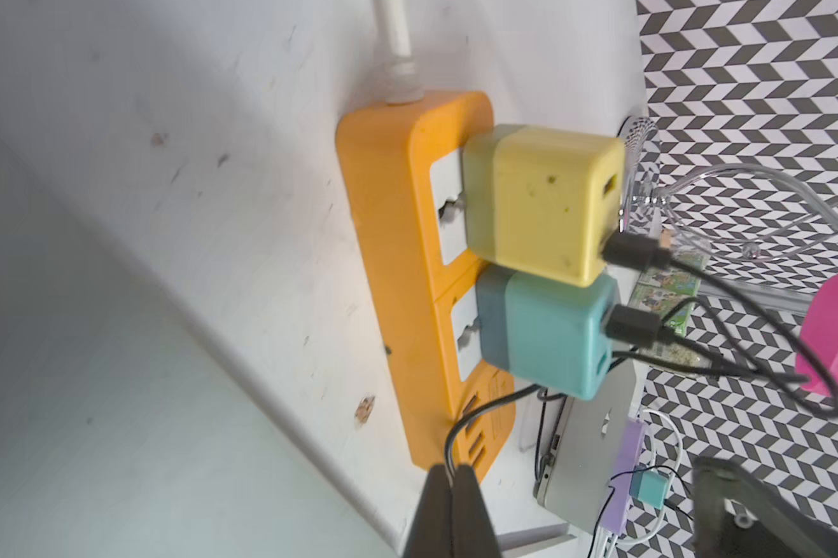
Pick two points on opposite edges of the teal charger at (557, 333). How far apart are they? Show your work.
True span ≈ 4.6 cm
Edges: (480, 328), (606, 337)
Span in the image = √((606 - 480)² + (337 - 328)²) = 126 px
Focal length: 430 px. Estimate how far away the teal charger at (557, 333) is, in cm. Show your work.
Depth = focal length × true span / span in the image = 430 × 4.6 / 126 = 15.7 cm
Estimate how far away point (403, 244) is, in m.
0.144
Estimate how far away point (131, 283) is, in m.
0.093
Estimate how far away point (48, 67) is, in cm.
7.9
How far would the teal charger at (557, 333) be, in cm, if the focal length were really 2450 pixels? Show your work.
Depth = focal length × true span / span in the image = 2450 × 4.6 / 126 = 89.4 cm
